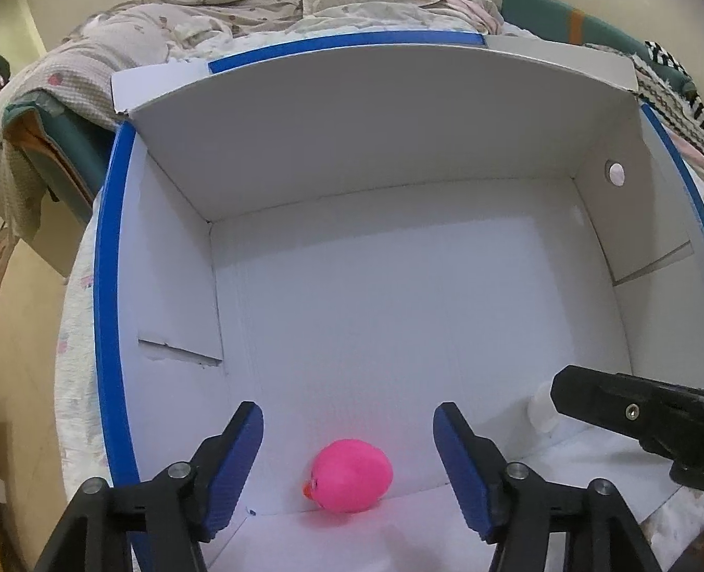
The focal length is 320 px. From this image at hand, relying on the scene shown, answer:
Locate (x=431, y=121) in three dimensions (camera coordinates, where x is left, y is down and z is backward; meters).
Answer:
(-0.048, -0.102, -0.174)

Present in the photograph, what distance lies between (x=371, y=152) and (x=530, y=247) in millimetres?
139

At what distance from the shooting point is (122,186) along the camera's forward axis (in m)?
0.11

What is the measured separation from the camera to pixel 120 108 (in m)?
0.11

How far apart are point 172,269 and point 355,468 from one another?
5.79 inches

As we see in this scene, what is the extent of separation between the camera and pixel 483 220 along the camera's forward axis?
228mm

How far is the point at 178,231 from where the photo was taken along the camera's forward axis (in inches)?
6.65

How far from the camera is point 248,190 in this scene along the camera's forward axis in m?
0.20

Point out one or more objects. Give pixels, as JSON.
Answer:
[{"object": "bed", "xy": [170, 35]}]

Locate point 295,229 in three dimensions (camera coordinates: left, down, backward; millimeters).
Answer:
(40, -41, -226)

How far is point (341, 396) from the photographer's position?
0.19m

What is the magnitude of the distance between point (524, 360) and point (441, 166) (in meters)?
0.15

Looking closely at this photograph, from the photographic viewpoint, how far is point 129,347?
99 millimetres

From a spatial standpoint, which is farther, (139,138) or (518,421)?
(518,421)

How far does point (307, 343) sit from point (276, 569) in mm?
136

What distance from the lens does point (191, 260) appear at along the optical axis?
0.18m

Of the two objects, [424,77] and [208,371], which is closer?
[424,77]

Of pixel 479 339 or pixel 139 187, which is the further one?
pixel 479 339
